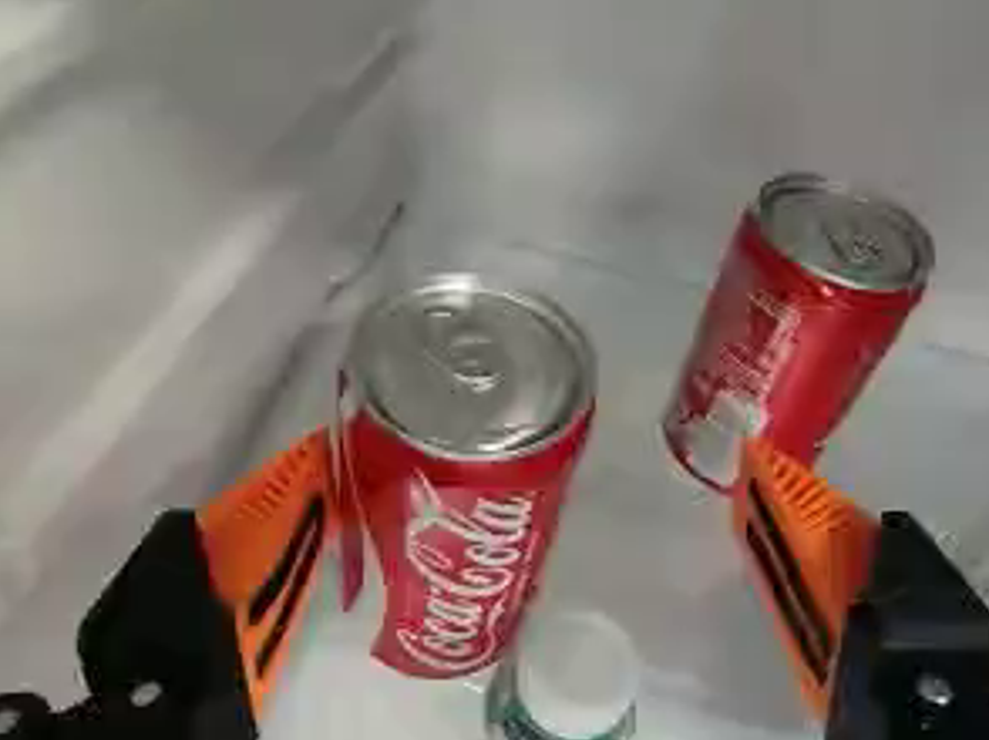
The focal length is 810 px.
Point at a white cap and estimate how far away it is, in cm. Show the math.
Location: (576, 667)
Endpoints: (516, 674), (637, 674)
Span in pixels = 637 - 516 = 121 px
Real span ~ 4.0 cm
Depth = focal length * real span / span in pixels = 810 * 4.0 / 121 = 26.8 cm
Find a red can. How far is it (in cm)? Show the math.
Location: (462, 375)
Endpoints: (348, 477), (570, 477)
Span in pixels = 570 - 348 = 222 px
Real span ~ 4.8 cm
Depth = focal length * real span / span in pixels = 810 * 4.8 / 222 = 17.5 cm
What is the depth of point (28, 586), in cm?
15.9
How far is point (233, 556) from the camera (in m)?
0.142
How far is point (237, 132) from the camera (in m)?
0.204
